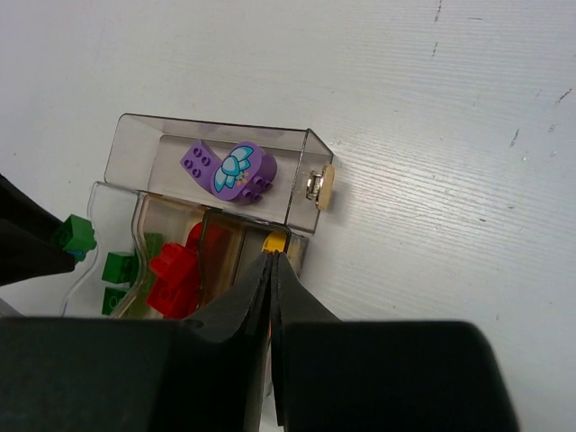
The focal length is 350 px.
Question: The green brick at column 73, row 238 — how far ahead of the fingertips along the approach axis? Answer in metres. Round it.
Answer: Around 0.10 m forward.

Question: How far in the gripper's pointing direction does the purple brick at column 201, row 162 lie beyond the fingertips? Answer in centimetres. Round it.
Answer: 20 cm ahead.

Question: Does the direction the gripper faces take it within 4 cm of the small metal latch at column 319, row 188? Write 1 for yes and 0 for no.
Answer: 0

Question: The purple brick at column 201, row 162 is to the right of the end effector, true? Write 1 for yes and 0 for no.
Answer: 0

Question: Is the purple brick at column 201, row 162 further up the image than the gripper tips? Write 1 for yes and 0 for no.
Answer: 1.

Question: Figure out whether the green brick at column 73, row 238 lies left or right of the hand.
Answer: Left, that's it.

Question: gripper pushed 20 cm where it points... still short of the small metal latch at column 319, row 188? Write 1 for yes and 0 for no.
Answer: 0

